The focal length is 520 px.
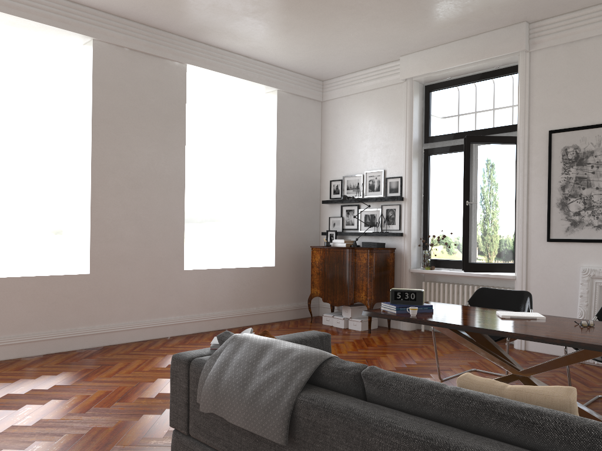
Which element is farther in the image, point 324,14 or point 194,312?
point 194,312

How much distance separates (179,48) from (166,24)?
0.39 meters

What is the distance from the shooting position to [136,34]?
6.48m

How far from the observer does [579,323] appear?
3.83m

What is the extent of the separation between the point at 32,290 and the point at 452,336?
4.46 metres

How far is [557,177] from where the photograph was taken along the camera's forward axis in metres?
6.13

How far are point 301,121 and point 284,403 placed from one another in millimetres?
6719

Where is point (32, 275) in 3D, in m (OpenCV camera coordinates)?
(-2.98, 0.43, 5.77)

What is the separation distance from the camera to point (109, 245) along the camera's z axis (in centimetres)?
631

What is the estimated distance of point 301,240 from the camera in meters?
8.59

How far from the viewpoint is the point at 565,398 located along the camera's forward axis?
1.88m

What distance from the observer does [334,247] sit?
7697mm

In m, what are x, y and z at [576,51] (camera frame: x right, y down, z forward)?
(3.17, -2.14, 6.00)

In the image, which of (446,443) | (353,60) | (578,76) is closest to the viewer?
(446,443)

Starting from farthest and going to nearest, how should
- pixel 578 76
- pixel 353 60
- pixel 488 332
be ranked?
pixel 353 60 > pixel 578 76 > pixel 488 332

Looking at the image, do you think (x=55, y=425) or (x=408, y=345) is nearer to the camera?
(x=55, y=425)

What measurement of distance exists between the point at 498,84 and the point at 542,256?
2392 mm

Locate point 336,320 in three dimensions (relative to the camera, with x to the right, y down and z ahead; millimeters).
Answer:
(533, 1253, 7816)

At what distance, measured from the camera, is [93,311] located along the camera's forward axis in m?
6.19

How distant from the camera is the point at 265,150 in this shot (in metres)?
8.37

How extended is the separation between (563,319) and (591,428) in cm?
256

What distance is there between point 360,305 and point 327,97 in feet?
11.6
